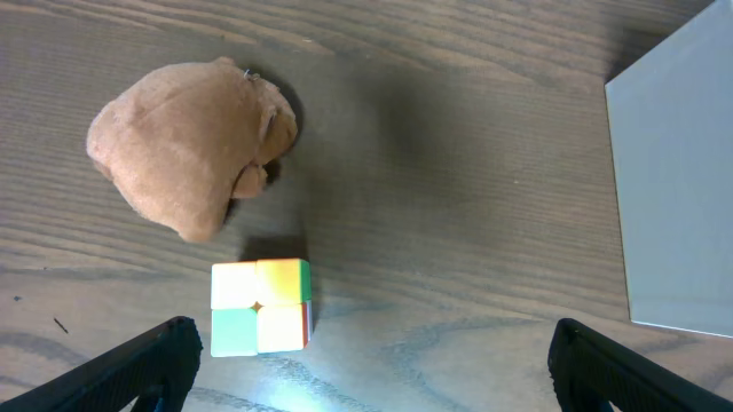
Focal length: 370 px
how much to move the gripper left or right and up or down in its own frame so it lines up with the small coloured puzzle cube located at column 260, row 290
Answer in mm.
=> left by 59, down by 58
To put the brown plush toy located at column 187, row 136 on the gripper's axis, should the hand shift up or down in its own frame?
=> up
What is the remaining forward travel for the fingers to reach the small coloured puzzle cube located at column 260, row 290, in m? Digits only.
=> 0.091
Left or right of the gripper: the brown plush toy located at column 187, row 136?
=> left
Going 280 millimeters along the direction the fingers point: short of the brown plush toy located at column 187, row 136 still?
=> No.
